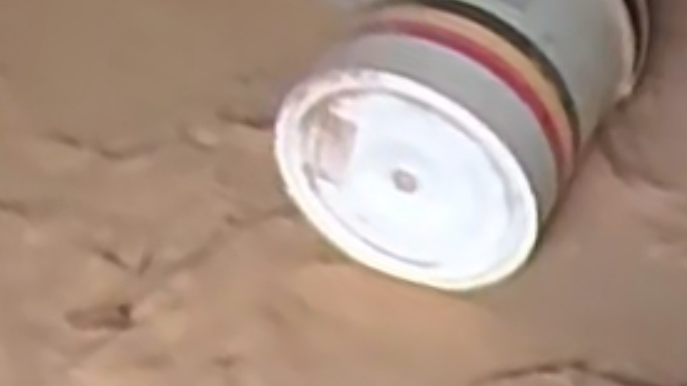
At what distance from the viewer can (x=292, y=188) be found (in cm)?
104.9

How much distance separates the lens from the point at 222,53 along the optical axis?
121.2 centimetres

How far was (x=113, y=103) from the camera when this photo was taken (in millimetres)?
1181

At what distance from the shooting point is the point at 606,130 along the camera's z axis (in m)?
1.15

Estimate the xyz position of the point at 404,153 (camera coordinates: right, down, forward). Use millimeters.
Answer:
(37, -24, 985)

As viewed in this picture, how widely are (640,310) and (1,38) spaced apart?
52.4 centimetres

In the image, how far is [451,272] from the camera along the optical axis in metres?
1.04

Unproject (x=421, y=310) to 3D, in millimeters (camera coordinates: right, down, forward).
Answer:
(50, 75, 1040)

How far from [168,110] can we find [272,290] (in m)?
0.19

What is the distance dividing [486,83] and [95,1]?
1.357ft

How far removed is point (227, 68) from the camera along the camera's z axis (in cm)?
120.2

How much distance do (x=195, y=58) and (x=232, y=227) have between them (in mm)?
181

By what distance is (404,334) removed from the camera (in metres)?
1.02

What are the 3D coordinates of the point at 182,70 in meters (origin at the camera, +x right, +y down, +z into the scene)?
(-0.115, -0.088, 1.202)

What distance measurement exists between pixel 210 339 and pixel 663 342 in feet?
0.93

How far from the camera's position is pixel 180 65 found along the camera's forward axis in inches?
47.37

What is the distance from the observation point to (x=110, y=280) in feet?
3.48
